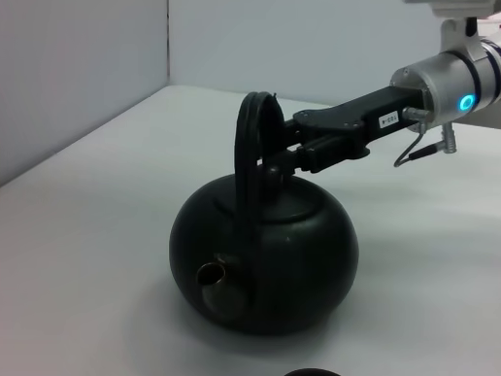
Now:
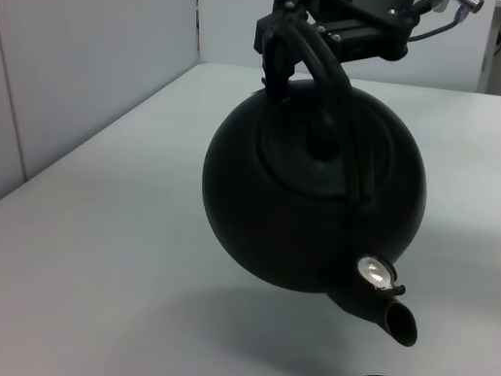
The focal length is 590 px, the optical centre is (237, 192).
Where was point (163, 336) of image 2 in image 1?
[119, 336]
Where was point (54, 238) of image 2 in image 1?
[18, 244]
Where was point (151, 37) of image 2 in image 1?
[122, 57]
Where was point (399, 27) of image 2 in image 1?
moved
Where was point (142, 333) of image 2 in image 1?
[98, 333]
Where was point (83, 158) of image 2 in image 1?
[50, 170]
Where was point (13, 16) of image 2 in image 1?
out of view
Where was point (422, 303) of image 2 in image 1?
[365, 309]
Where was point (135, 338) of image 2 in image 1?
[91, 338]
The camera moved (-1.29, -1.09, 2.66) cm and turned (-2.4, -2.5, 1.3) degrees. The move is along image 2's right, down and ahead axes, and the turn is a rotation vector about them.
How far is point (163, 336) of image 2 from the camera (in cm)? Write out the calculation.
In image 1: (119, 336)
Lens distortion: small
With the camera's turn undone = (119, 336) rotated by (2.4, 2.5, -1.3) degrees = (149, 311)
Disparity in y = 311 - 336 = -25 px
Pixels from centre = 311 - 192 = 119 px
Depth = (focal length · move down - pixels from centre · move ahead) / disparity = (590 · (-1.09) - 119 · 2.66) / (-25) = (-643.1 - 316.54) / (-25) = -959.64 / (-25) = 38.4 cm
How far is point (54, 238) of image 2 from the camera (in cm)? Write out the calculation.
In image 1: (18, 244)
Lens distortion: small
With the camera's turn undone = (18, 244) rotated by (2.4, 2.5, -1.3) degrees = (48, 223)
Disparity in y = 223 - 238 = -15 px
Pixels from centre = 223 - 192 = 31 px
Depth = (focal length · move down - pixels from centre · move ahead) / disparity = (590 · (-1.09) - 31 · 2.66) / (-15) = (-643.1 - 82.46) / (-15) = -725.56 / (-15) = 48.4 cm
